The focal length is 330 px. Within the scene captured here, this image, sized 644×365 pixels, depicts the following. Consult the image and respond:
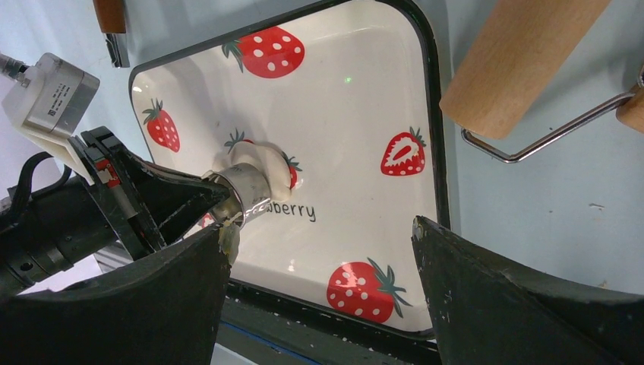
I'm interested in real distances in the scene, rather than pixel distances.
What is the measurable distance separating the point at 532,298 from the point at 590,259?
0.17 metres

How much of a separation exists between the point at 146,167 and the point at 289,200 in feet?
0.41

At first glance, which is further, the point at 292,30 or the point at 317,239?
the point at 317,239

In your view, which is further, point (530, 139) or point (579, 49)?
point (530, 139)

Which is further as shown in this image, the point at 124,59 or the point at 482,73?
the point at 124,59

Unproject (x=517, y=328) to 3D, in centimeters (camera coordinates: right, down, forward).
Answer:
(4.1, 3.1, 6.8)

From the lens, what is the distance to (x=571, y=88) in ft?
0.54

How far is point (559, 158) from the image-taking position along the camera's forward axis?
18.1cm

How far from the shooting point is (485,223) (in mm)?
218

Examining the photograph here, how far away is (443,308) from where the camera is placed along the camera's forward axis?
111mm

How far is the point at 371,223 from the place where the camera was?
270mm

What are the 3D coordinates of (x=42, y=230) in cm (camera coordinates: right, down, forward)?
(-18.7, 3.1, 21.4)

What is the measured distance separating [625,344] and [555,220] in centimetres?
17.4

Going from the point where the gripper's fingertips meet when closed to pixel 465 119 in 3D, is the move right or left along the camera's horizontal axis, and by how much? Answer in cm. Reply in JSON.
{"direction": "right", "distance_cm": 7.2}

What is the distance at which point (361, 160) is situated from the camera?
0.25m

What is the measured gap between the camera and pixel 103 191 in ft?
0.71

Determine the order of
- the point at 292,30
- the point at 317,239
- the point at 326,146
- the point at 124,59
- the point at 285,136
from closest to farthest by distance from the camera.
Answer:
the point at 292,30 → the point at 326,146 → the point at 285,136 → the point at 317,239 → the point at 124,59

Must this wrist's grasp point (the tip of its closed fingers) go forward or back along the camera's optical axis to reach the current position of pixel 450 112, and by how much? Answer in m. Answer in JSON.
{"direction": "forward", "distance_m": 0.021}

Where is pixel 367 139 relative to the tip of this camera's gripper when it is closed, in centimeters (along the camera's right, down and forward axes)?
(3.2, -5.0, 9.2)

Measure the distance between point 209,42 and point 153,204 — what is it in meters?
0.15

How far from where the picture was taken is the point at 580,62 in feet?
0.53

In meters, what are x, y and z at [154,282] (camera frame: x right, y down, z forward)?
(-0.041, 0.024, 0.079)

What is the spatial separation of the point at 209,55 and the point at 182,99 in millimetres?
74

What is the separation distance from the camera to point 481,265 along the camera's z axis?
0.287 ft

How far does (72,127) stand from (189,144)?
6.87 inches

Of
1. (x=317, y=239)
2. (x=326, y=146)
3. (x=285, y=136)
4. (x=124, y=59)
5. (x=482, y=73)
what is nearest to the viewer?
(x=482, y=73)

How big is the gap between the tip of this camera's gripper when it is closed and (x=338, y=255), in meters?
0.16
